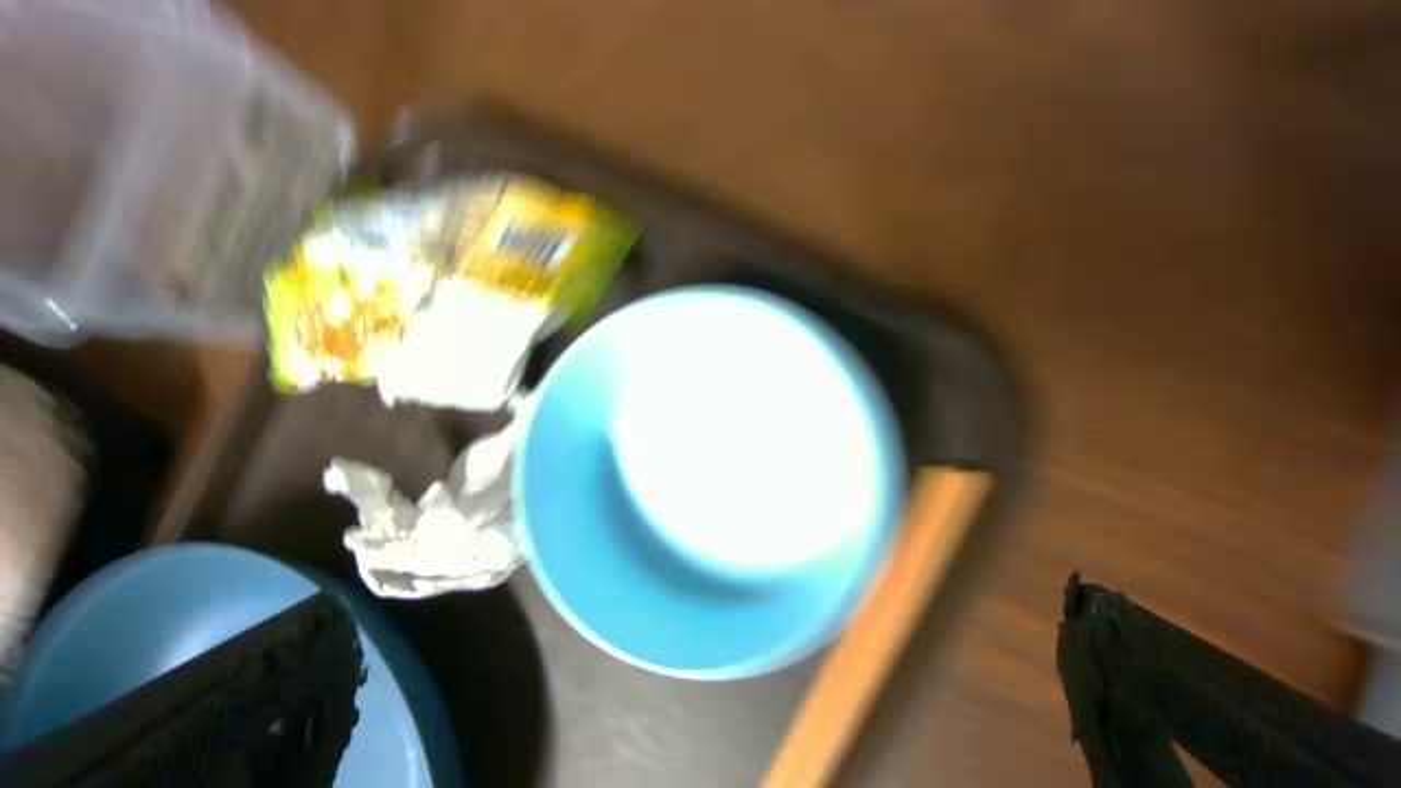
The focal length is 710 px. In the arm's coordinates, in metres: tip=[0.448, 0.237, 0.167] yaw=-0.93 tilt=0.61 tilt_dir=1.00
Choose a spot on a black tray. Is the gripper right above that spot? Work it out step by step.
Black tray: pixel (572, 721)
Where the gripper would land: (804, 553)
Offset right in the picture ≈ -0.092 m
Offset up in the picture ≈ -0.068 m
Picture right, in the arm's axes = (cos(yaw), sin(yaw)) = (cos(-0.93), sin(-0.93)) = (0.598, -0.802)
Picture up, in the arm's axes = (-sin(yaw), cos(yaw)) = (0.802, 0.598)
Move = offset right × picture right + offset up × picture up = -0.092 × (0.598, -0.802) + (-0.068) × (0.802, 0.598) = (-0.110, 0.033) m
Goal = tip + move = (0.448, 0.237) + (-0.110, 0.033) = (0.338, 0.270) m
Length of the move = √((-0.110)² + 0.033²) = 0.115 m
Lined up (within 0.02 m)? 0.115 ≥ 0.02, so no
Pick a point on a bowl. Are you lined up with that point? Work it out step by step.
Bowl: pixel (708, 471)
Where the gripper would land: (804, 553)
Offset right in the picture ≈ -0.036 m
Offset up in the picture ≈ 0.028 m
Picture right, in the arm's axes = (cos(yaw), sin(yaw)) = (cos(-0.93), sin(-0.93)) = (0.598, -0.802)
Picture up, in the arm's axes = (-sin(yaw), cos(yaw)) = (0.802, 0.598)
Move = offset right × picture right + offset up × picture up = -0.036 × (0.598, -0.802) + 0.028 × (0.802, 0.598) = (0.001, 0.046) m
Goal = tip + move = (0.448, 0.237) + (0.001, 0.046) = (0.449, 0.283) m
Length of the move = √(0.001² + 0.046²) = 0.046 m
Lined up (within 0.02 m)? 0.046 ≥ 0.02, so no
